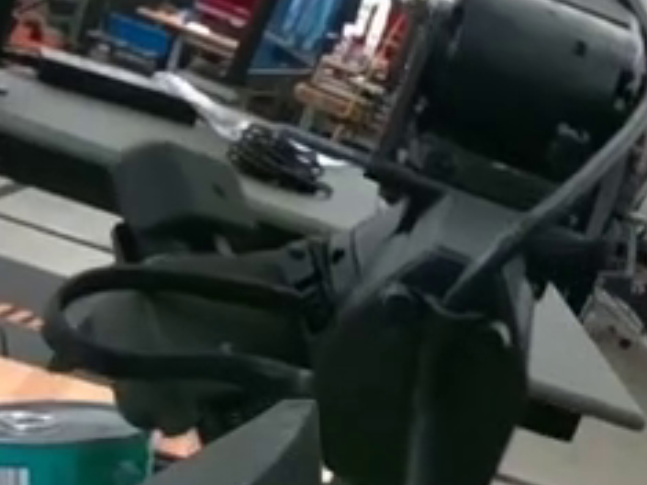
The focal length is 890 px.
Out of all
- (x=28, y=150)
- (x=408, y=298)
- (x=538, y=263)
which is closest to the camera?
(x=408, y=298)

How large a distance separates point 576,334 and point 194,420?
2.952 ft

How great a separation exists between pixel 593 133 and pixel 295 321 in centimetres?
12.0

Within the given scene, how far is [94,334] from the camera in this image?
0.280 metres

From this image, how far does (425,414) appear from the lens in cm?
23.4

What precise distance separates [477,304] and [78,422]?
25.7 centimetres

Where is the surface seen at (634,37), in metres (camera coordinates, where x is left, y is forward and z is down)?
(-0.101, 0.281, -0.067)

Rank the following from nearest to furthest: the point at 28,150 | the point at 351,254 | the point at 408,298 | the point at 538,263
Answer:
the point at 408,298, the point at 538,263, the point at 351,254, the point at 28,150

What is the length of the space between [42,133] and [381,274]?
69.9 cm

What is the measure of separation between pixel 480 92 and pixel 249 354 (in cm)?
11.1

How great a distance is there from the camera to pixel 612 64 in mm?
273

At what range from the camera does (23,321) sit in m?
2.780

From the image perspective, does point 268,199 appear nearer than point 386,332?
No

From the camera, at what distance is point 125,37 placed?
5038 millimetres

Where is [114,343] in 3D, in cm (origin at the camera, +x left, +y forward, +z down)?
(6.0, 27.8, 3.0)

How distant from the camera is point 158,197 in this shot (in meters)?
0.359

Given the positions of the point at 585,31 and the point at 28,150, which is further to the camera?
the point at 28,150

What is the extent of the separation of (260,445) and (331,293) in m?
0.231

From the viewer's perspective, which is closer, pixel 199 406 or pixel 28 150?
pixel 199 406

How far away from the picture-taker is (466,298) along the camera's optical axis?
227 mm

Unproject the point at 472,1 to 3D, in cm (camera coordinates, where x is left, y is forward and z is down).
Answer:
(-4.6, 27.4, -7.4)

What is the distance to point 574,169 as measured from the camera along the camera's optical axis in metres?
0.278

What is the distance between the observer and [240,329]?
295 mm
